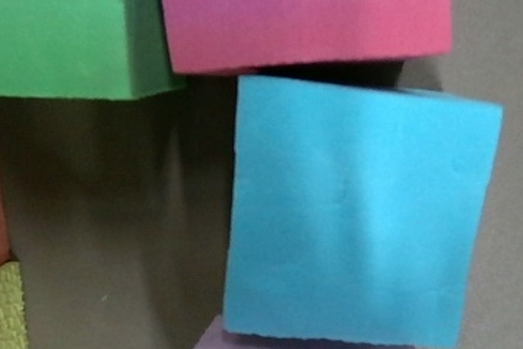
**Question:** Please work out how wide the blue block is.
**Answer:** 0.057 meters

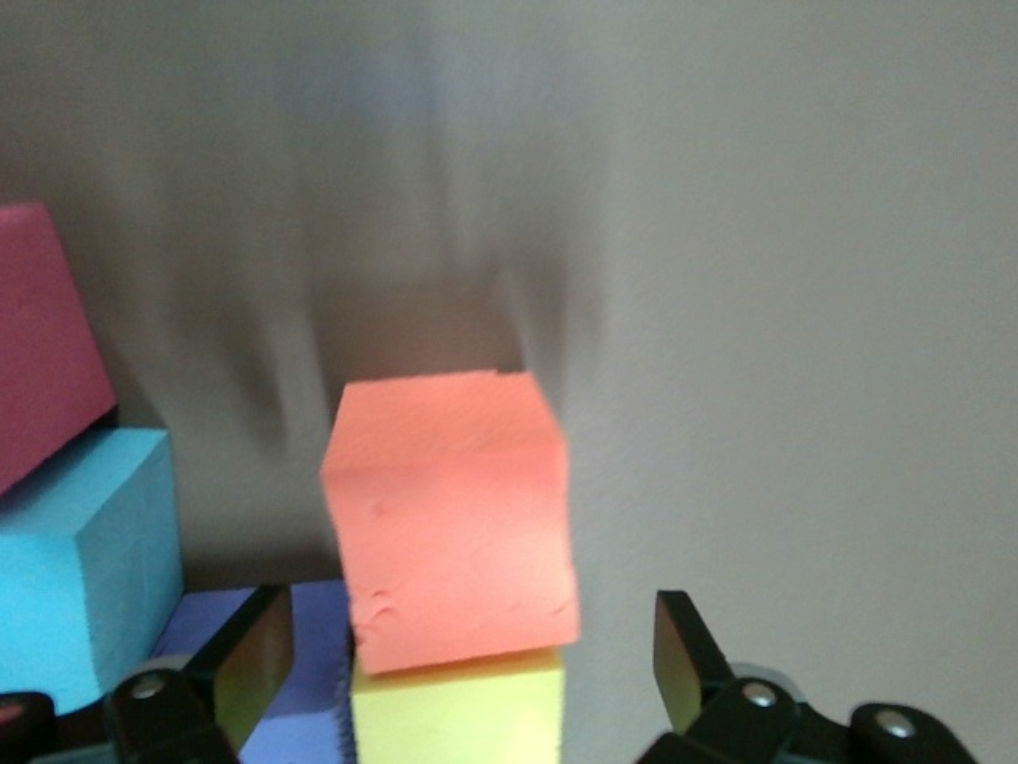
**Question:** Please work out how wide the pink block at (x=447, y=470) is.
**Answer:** 0.055 meters

